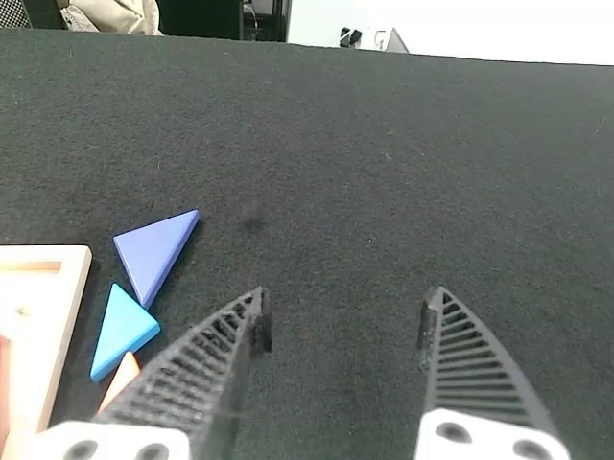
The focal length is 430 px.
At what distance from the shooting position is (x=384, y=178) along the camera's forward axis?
0.918 ft

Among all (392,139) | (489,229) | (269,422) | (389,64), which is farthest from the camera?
(389,64)

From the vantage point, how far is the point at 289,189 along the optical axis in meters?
0.267

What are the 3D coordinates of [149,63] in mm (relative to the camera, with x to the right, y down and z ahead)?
(-120, -127, 345)

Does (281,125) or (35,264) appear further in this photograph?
(281,125)

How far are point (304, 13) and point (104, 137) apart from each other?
117.8cm

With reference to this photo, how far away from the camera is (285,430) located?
17.8cm

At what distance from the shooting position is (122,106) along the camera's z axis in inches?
12.11

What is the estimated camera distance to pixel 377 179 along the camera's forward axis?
0.279 meters

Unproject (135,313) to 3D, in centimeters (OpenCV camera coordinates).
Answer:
(-7.4, 4.0, 19.7)

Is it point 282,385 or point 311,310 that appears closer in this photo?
point 282,385

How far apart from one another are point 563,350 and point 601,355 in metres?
0.019

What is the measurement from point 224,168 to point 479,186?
0.538 ft

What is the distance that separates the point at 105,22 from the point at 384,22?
2.322 feet

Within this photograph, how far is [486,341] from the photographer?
101 mm

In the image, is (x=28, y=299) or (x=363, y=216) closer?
(x=28, y=299)

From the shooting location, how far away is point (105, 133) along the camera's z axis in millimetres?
288

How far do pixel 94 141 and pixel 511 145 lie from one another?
0.934 feet

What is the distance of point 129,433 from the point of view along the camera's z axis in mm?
76

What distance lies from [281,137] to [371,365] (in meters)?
0.166

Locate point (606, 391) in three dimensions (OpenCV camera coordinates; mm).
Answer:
(139, 76, 198)

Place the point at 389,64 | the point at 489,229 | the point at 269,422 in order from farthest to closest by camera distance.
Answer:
the point at 389,64, the point at 489,229, the point at 269,422

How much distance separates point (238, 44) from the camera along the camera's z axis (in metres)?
0.376
